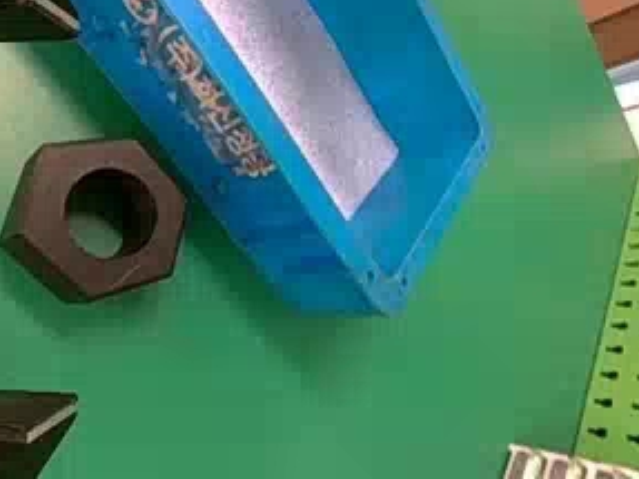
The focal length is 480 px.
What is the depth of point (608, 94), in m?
1.022
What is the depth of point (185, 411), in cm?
32.7
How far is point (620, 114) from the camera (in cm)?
104.7
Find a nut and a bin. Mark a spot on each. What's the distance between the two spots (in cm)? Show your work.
Nut: at (38, 212), depth ≈ 23.9 cm
Bin: at (281, 239), depth ≈ 33.6 cm
Offset across the image ≈ 11.7 cm
Depth offset = 33.6 − 23.9 = 9.7 cm
Distance = √(offset across the image² + depth offset²) = √(11.7² + 9.7²) = 15.2 cm
